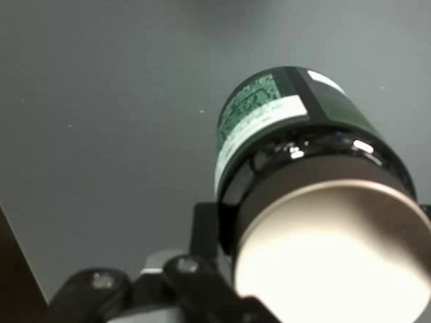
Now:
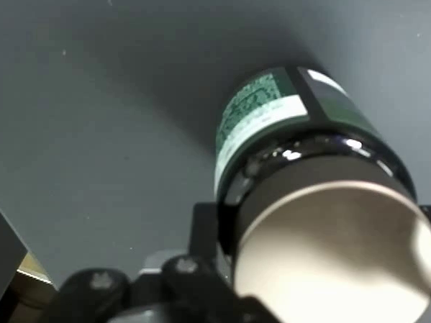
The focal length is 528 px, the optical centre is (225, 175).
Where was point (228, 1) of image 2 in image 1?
out of view
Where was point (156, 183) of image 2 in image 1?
[33, 49]
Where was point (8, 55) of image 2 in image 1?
out of view
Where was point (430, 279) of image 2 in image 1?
moved
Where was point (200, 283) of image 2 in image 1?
on the gripper
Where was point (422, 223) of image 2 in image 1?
moved
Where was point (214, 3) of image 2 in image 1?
out of view
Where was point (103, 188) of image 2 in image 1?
out of view
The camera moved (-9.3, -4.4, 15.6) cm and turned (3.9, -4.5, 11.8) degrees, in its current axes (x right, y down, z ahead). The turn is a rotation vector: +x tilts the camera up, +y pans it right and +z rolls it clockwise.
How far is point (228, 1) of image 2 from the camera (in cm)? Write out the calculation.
In image 1: out of view, so can't triangulate
Depth ≈ 22.1 cm
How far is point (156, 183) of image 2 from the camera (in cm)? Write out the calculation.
In image 1: (33, 49)
Lens distortion: small
With the camera's turn undone = (33, 49) rotated by (-3.9, 4.5, -11.8) degrees = (63, 125)
Parallax in x = 63 - 156 = -93 px
Pixels from centre = 63 - 225 = -162 px
Depth = (focal length · move right - pixels from centre · move ahead) / parallax = (528 · (-9.3) - (-162) · 15.6) / (-93) = (-4910.4 - (-2527.2)) / (-93) = -2383.2 / (-93) = 25.6 cm
